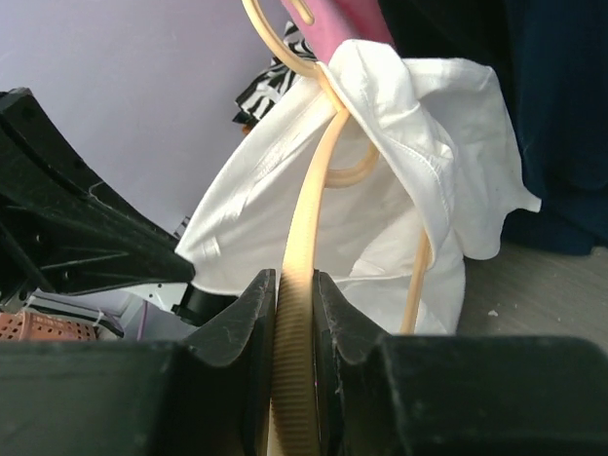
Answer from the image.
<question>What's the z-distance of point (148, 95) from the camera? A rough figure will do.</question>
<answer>28 inches</answer>
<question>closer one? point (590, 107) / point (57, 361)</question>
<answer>point (57, 361)</answer>
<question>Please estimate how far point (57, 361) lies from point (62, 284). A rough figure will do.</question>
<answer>8 inches</answer>
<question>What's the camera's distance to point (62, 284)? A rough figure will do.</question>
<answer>8 inches</answer>
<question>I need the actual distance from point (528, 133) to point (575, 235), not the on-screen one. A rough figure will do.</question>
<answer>8 inches</answer>
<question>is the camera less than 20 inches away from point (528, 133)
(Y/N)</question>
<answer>Y</answer>
